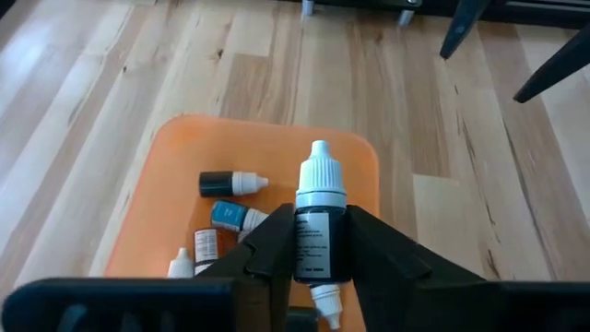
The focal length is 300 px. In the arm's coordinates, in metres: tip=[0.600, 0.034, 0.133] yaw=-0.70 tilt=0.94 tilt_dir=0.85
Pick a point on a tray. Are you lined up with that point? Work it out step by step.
Tray: at (184, 175)
Going straight down, the gripper lands at: (324, 220)
Error right in the picture: about -0.094 m
Error up in the picture: about 0.079 m
Picture right, in the arm's axes = (cos(yaw), sin(yaw)) = (cos(-0.70), sin(-0.70)) = (0.765, -0.644)
Picture up, in the arm's axes = (-sin(yaw), cos(yaw)) = (0.644, 0.765)
Move = error right * picture right + error up * picture up = -0.094 * (0.765, -0.644) + 0.079 * (0.644, 0.765) = (-0.021, 0.121) m
Target = tip + move = (0.600, 0.034) + (-0.021, 0.121) = (0.579, 0.155) m
Distance to move = sqrt((-0.021)^2 + 0.121^2) = 0.123 m
Lined up (within 0.02 m)? 0.123 >= 0.02, so no
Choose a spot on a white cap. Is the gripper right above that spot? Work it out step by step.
White cap: at (321, 175)
Going straight down, the gripper lands at: (324, 220)
Error right in the picture: about -0.002 m
Error up in the picture: about 0.009 m
Picture right, in the arm's axes = (cos(yaw), sin(yaw)) = (cos(-0.70), sin(-0.70)) = (0.765, -0.644)
Picture up, in the arm's axes = (-sin(yaw), cos(yaw)) = (0.644, 0.765)
Move = error right * picture right + error up * picture up = -0.002 * (0.765, -0.644) + 0.009 * (0.644, 0.765) = (0.004, 0.008) m
Target = tip + move = (0.600, 0.034) + (0.004, 0.008) = (0.604, 0.042) m
Distance to move = sqrt(0.004^2 + 0.008^2) = 0.009 m
Lined up (within 0.02 m)? 0.009 < 0.02, so yes
